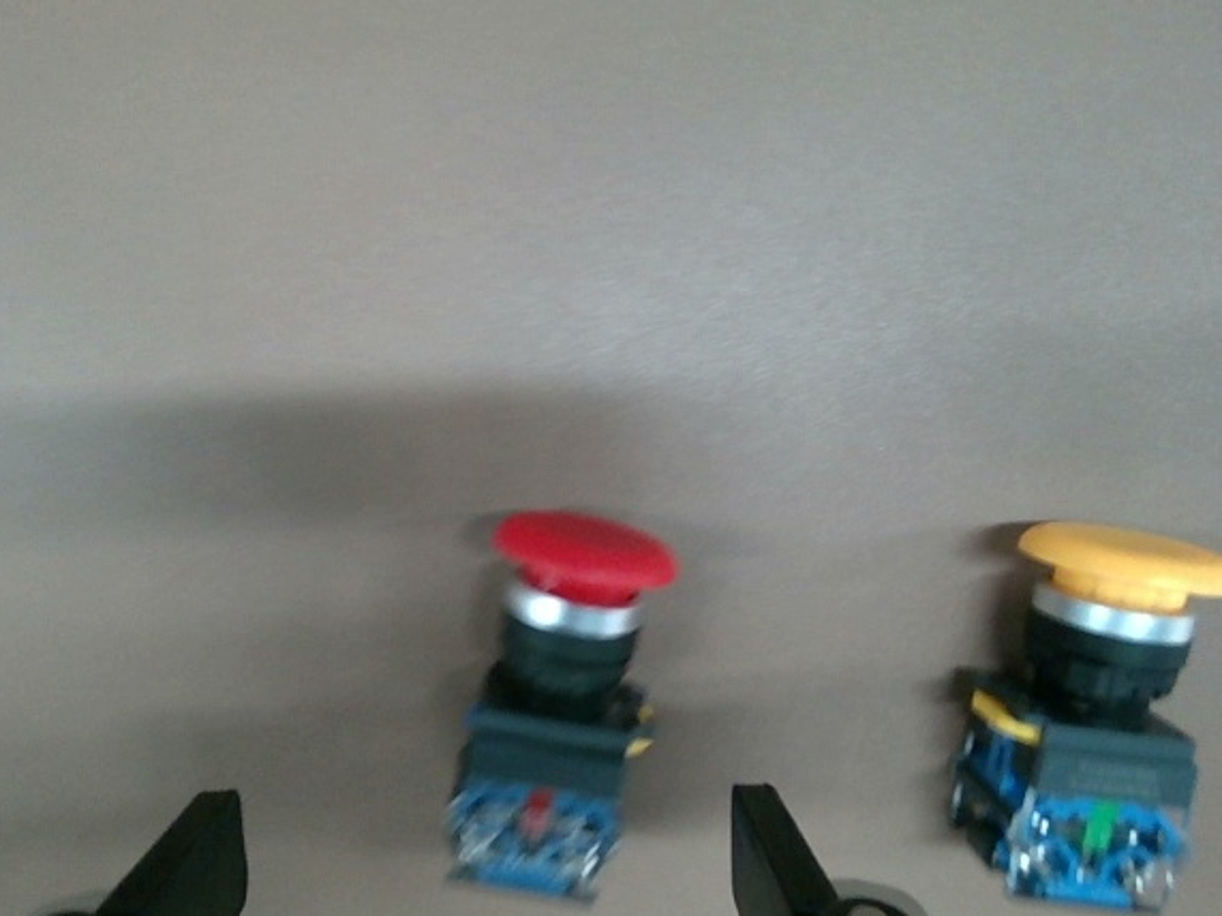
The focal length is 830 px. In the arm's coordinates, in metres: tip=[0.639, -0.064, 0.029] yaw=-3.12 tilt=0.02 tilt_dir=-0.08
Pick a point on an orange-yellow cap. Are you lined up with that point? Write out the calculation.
Orange-yellow cap: pixel (1120, 561)
Going straight down, the gripper lands at: (490, 783)
Error right in the picture ≈ 0.127 m
Error up in the picture ≈ 0.045 m
Picture right, in the arm's axes = (cos(yaw), sin(yaw)) = (cos(-3.12), sin(-3.12)) = (-1.000, -0.022)
Picture up, in the arm's axes = (-sin(yaw), cos(yaw)) = (0.022, -1.000)
Move = error right × picture right + error up × picture up = 0.127 × (-1.000, -0.022) + 0.045 × (0.022, -1.000) = (-0.126, -0.048) m
Target = tip + move = (0.639, -0.064) + (-0.126, -0.048) = (0.513, -0.112) m
Distance to move = √((-0.126)² + (-0.048)²) = 0.135 m
Lined up (within 0.02 m)? 0.135 ≥ 0.02, so no
